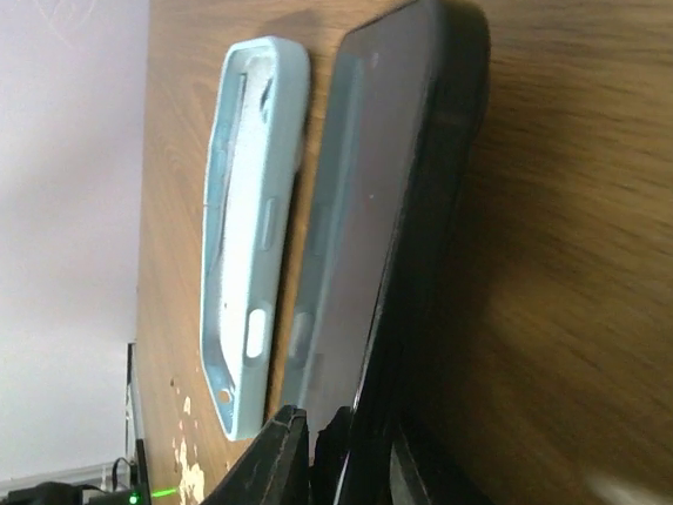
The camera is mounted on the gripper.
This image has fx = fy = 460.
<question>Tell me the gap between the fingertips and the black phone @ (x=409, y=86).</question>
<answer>Distance is 0.07 m.</answer>
